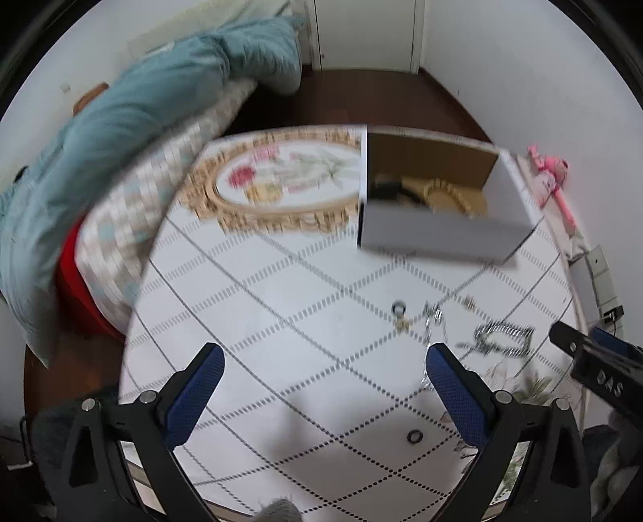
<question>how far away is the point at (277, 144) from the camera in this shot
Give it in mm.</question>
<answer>Roughly 345 millimeters from the viewpoint.</answer>
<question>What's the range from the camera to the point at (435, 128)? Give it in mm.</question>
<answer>About 1059 millimeters from the camera.</answer>
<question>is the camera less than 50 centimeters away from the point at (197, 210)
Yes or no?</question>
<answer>Yes</answer>
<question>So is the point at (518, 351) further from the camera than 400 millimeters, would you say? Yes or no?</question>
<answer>No</answer>
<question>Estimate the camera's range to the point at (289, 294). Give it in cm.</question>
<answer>Depth: 23.4 centimeters.</answer>
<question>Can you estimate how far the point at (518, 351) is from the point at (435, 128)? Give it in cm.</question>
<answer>~128.1 centimeters</answer>
